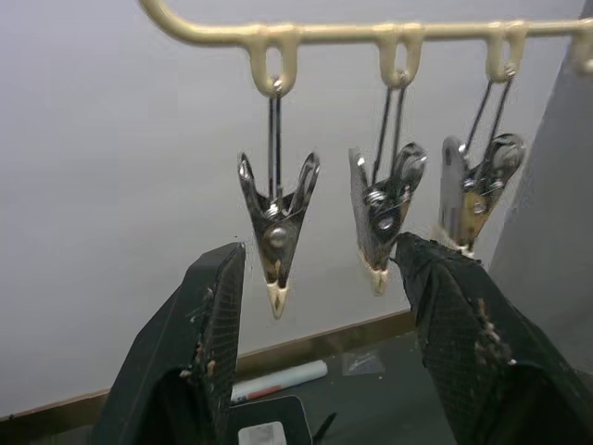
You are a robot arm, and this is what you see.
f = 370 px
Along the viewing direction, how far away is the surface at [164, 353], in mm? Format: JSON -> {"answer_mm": 62}
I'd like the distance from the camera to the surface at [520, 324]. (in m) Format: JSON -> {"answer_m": 0.06}
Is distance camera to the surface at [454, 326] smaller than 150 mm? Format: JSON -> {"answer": true}
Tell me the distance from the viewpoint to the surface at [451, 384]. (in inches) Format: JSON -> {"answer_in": 3}
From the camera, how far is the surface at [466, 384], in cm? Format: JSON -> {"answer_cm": 7}
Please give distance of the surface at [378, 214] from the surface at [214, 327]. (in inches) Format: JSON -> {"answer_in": 3}
